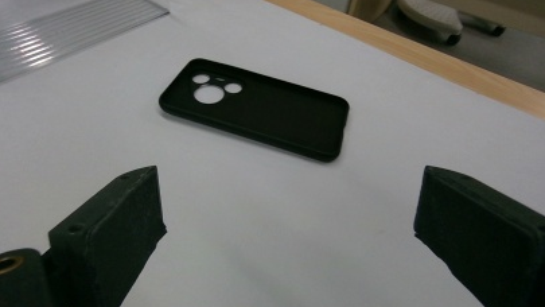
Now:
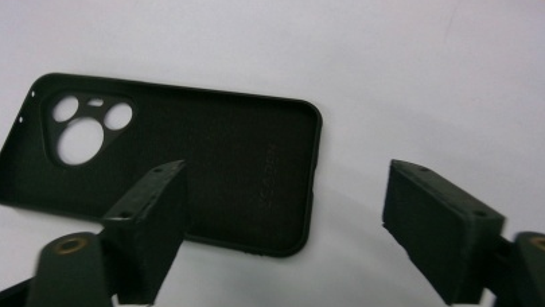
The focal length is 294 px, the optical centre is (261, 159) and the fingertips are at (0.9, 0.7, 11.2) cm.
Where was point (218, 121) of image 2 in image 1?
[292, 100]
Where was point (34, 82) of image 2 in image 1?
[190, 60]
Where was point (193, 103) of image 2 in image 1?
[278, 89]
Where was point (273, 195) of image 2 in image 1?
[320, 134]
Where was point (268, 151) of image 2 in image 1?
[319, 116]
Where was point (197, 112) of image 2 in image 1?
[280, 94]
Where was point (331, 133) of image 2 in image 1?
[353, 117]
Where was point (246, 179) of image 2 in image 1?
[306, 126]
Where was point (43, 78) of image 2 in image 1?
[194, 60]
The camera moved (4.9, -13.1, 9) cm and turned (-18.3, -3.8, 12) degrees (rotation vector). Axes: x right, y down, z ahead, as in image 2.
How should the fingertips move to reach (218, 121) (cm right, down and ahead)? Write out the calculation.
Same point in image 1: (292, 100)
Lens distortion: small
With the camera's turn undone = (292, 100) rotated by (18.3, 3.8, -12) degrees = (292, -17)
Disparity in y = -17 − 121 = -138 px
Pixels from centre = -17 − 159 = -176 px
Depth = (focal length × move down − pixels from centre × move ahead) ÷ disparity = (294 × (-13.1) − (-176) × 9) ÷ (-138) = (-3851.4 − (-1584)) ÷ (-138) = -2267.4 ÷ (-138) = 16.4 cm
Right of the camera = (x − centre x) × depth ÷ focal length = (218 − 261) × 16.4 ÷ 294 = -2.4 cm
Down from the camera = (y − centre y) × depth ÷ focal length = (121 − 159) × 16.4 ÷ 294 = -2.1 cm
From the fingertips = (right, down, depth) − fingertips = (-2.4, -2.1, 16.4) − (0.9, 0.7, 11.2) = (-3.3, -2.8, 5.2) cm
Is that point where the fingertips would close? no
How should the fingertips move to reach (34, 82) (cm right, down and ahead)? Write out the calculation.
Same point in image 1: (190, 60)
Lens distortion: small
With the camera's turn undone = (190, 60) rotated by (18.3, 3.8, -12) degrees = (167, -39)
Disparity in x = 167 − 34 = 133 px
Pixels from centre = 167 − 261 = -94 px
Depth = (focal length × move right − pixels from centre × move ahead) ÷ disparity = (294 × 4.9 − (-94) × 9) ÷ 133 = (1440.6 − (-846)) ÷ 133 = 2286.6 ÷ 133 = 17.2 cm
Right of the camera ≈ -13.5 cm
Down from the camera ≈ -4.6 cm
From the fingertips = (right, down, depth) − fingertips = (-13.5, -4.6, 17.2) − (0.9, 0.7, 11.2) = (-14.4, -5.3, 6.0) cm
Is that point where the fingertips would close? no
